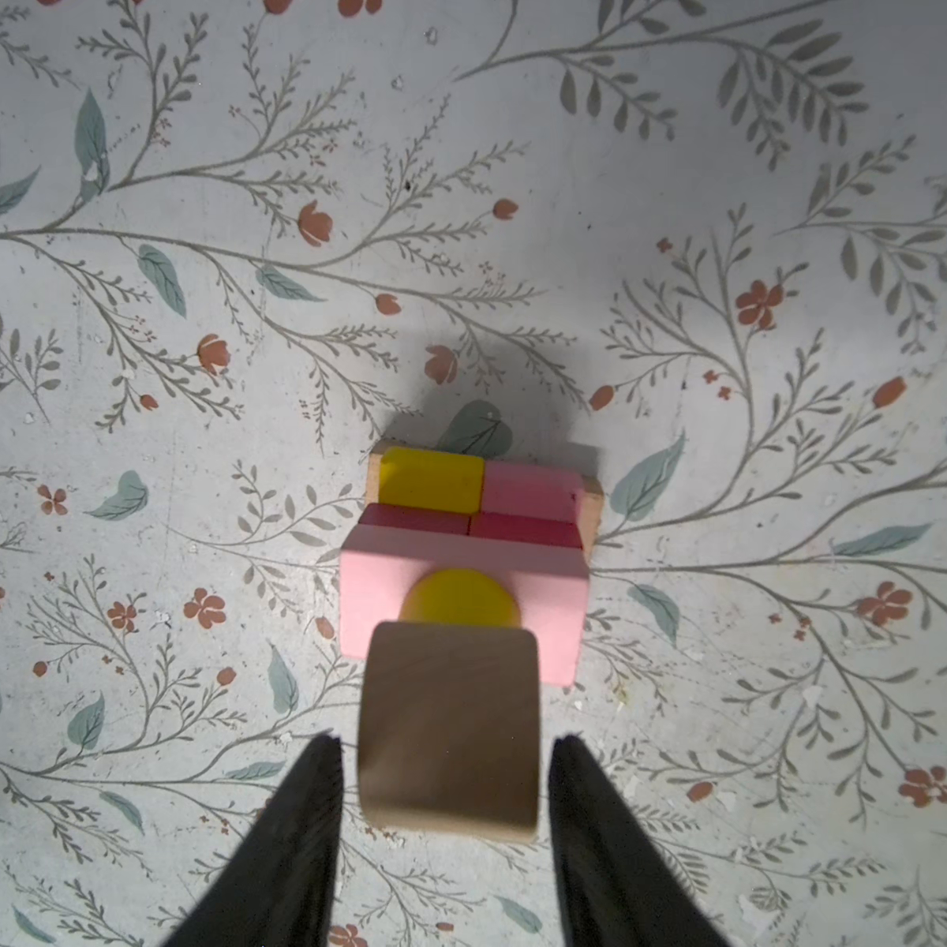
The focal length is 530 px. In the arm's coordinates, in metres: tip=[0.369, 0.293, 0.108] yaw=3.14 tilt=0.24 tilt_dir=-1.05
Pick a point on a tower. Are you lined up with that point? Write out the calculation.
Tower: pixel (479, 525)
Where the gripper would land: (442, 764)
Error right in the image ~ 0.003 m
Error up in the image ~ 0.020 m
Image right, in the arm's axes = (cos(yaw), sin(yaw)) = (cos(3.14), sin(3.14)) = (-1.000, 0.002)
Image up, in the arm's axes = (-sin(yaw), cos(yaw)) = (-0.002, -1.000)
Move = error right * image right + error up * image up = 0.003 * (-1.000, 0.002) + 0.020 * (-0.002, -1.000) = (-0.003, -0.020) m
Goal = tip + move = (0.369, 0.293) + (-0.003, -0.020) = (0.366, 0.273) m
Length of the move = sqrt((-0.003)**2 + (-0.020)**2) = 0.02022 m
Lined up (within 0.02 m)? 0.02022 >= 0.02, so no
